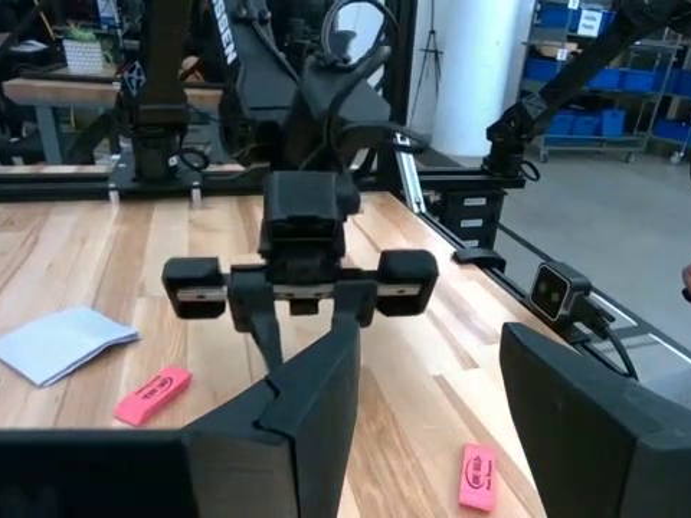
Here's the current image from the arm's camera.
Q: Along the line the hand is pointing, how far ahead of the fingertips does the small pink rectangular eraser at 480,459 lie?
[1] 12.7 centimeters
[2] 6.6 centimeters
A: [1] 12.7 centimeters
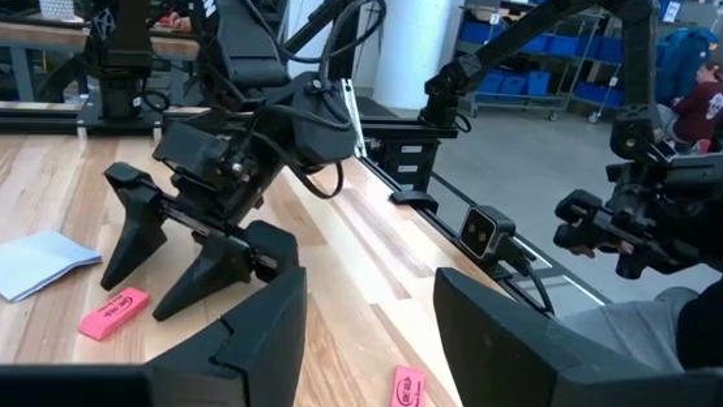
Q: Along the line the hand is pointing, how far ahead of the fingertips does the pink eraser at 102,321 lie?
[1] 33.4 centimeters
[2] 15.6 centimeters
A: [2] 15.6 centimeters
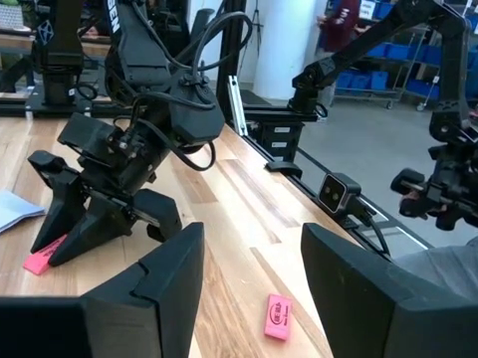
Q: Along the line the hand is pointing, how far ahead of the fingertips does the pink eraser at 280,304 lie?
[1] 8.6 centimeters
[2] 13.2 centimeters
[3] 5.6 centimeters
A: [2] 13.2 centimeters
